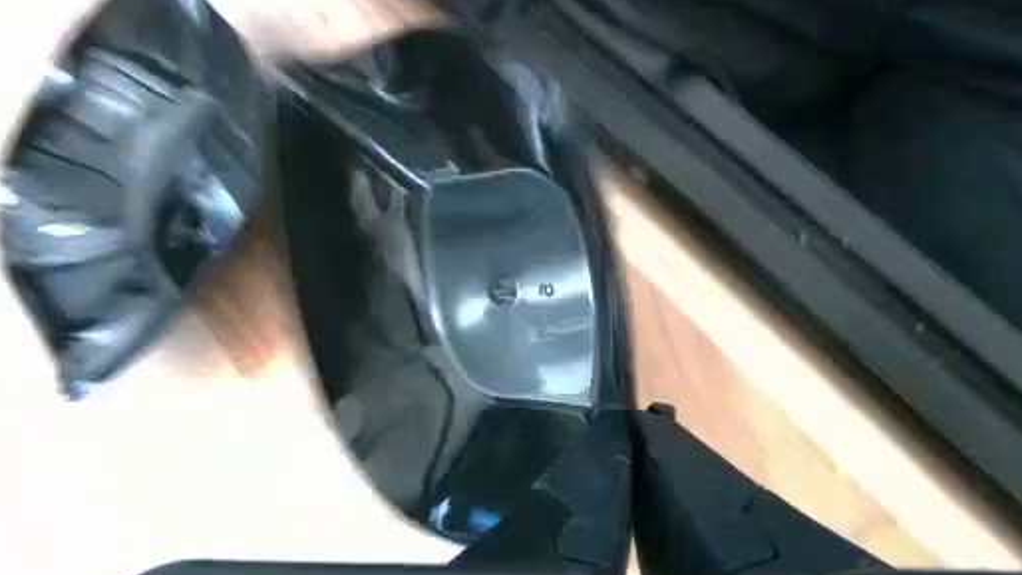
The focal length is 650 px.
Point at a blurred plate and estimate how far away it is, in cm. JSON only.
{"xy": [126, 201], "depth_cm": 14.6}
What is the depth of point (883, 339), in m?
0.112
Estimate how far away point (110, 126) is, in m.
0.148
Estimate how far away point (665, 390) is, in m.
0.124
